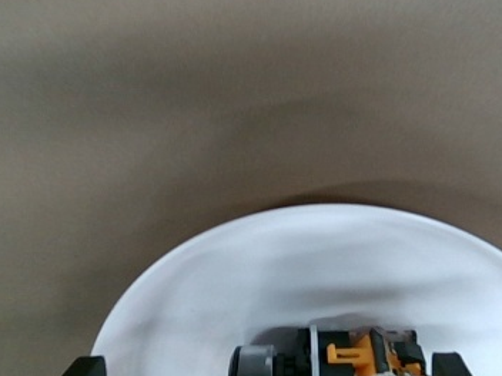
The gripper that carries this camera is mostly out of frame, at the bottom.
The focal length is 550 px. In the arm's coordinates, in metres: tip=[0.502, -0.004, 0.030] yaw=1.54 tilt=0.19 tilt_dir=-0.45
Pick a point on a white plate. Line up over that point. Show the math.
White plate: at (271, 272)
Going straight down, the gripper lands at: (281, 304)
Gap right in the image ≈ -0.002 m
Gap up in the image ≈ 0.014 m
Image right, in the arm's axes = (cos(yaw), sin(yaw)) = (cos(1.54), sin(1.54)) = (0.031, 1.000)
Image up, in the arm's axes = (-sin(yaw), cos(yaw)) = (-1.000, 0.031)
Move = gap right * image right + gap up * image up = -0.002 * (0.031, 1.000) + 0.014 * (-1.000, 0.031) = (-0.014, -0.002) m
New position = tip + move = (0.502, -0.004) + (-0.014, -0.002) = (0.488, -0.006) m
Length of the move = sqrt((-0.014)^2 + (-0.002)^2) = 0.014 m
Lined up already (within 0.02 m)? 0.014 < 0.02, so yes
